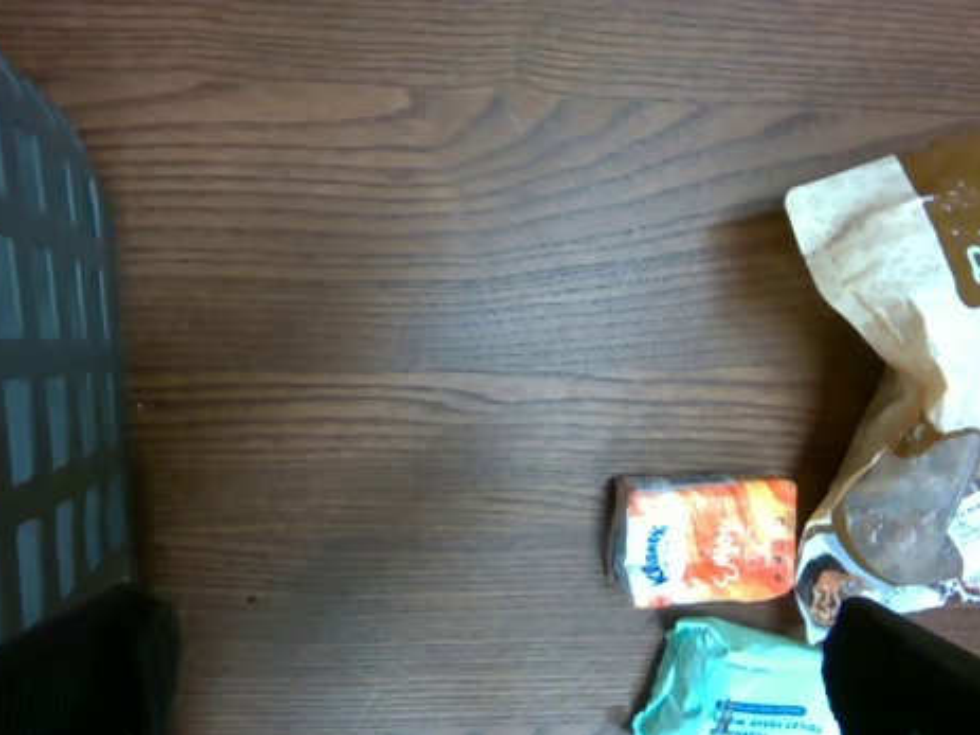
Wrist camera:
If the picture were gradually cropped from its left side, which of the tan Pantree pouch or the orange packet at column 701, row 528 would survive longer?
the tan Pantree pouch
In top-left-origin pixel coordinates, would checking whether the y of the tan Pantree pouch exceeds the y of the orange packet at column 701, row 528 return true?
no
